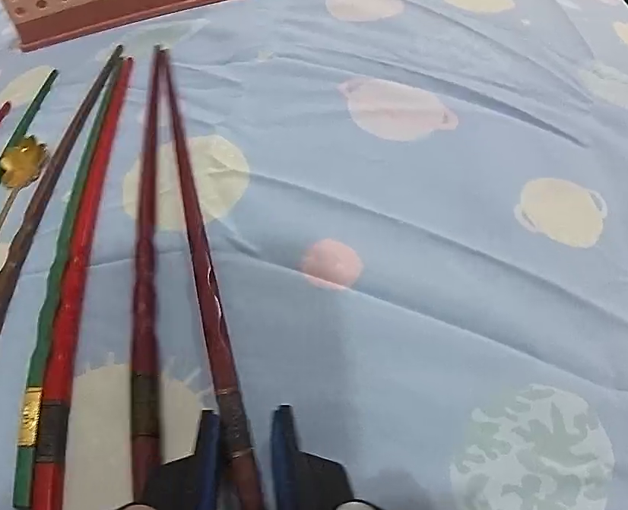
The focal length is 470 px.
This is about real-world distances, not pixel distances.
The vector from the point at (234, 121) to the point at (517, 13) has a length of 0.205 metres.
Comparing how far the point at (583, 362) and the point at (384, 2) are from the camera, the nearer is the point at (583, 362).
The direct distance between the point at (583, 362) and the point at (390, 163) works out to 0.099 metres.
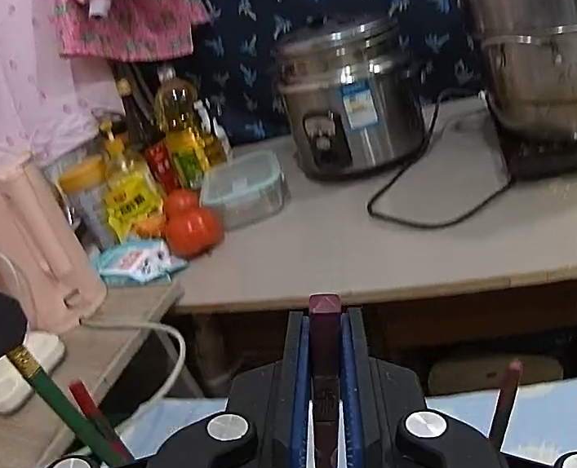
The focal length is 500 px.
The vector from the point at (105, 400) to the point at (419, 434) has a length of 0.603 metres.
Comparing how far the point at (105, 400) and the point at (419, 434) are from the camera, the nearer is the point at (419, 434).
The direct distance between the point at (468, 465) and the point at (221, 466) works out to 0.037 metres.
